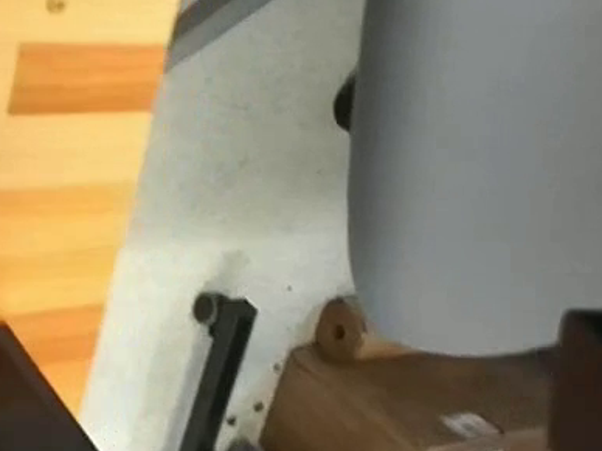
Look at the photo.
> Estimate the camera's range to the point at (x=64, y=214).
17.3 inches
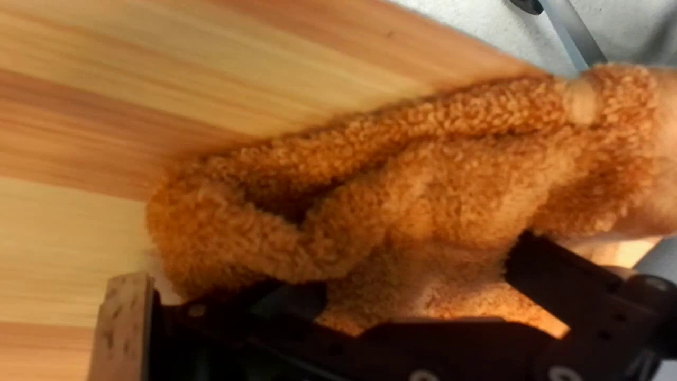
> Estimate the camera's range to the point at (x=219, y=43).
3.8 inches
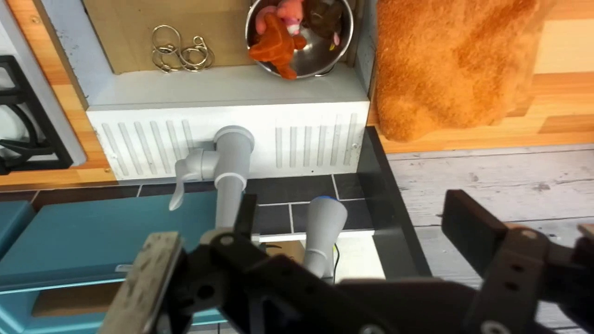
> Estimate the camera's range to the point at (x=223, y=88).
16.6 inches
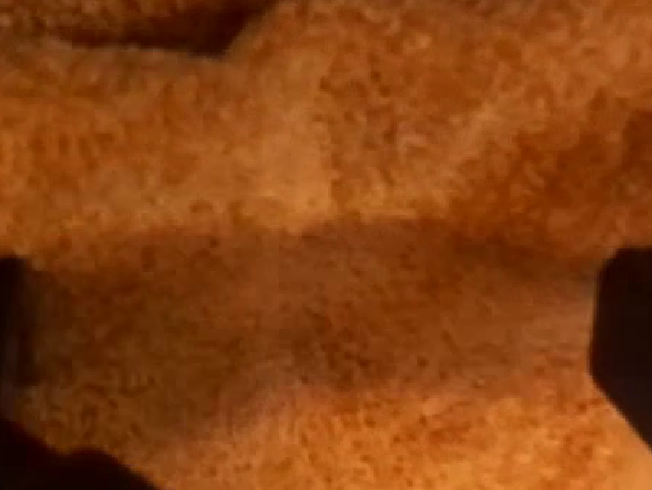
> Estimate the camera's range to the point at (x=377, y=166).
6.0 inches
